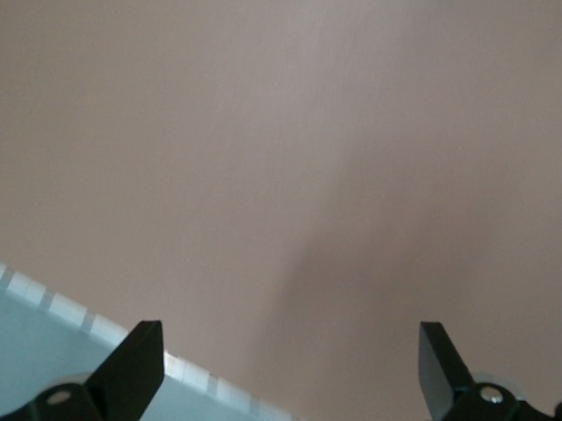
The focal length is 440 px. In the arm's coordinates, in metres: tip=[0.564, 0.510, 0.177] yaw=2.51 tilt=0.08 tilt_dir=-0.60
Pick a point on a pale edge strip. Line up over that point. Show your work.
Pale edge strip: at (25, 293)
Going straight down, the gripper lands at: (324, 228)
Offset right in the picture ≈ -0.245 m
Offset up in the picture ≈ -0.051 m
Picture right, in the arm's axes = (cos(yaw), sin(yaw)) = (cos(2.51), sin(2.51)) = (-0.807, 0.590)
Picture up, in the arm's axes = (-sin(yaw), cos(yaw)) = (-0.590, -0.807)
Move = offset right * picture right + offset up * picture up = -0.245 * (-0.807, 0.590) + (-0.051) * (-0.590, -0.807) = (0.228, -0.103) m
New position = tip + move = (0.564, 0.510) + (0.228, -0.103) = (0.792, 0.407) m
Distance to move = sqrt(0.228^2 + (-0.103)^2) = 0.250 m
Lined up to begin with (within 0.02 m)? 0.250 >= 0.02, so no
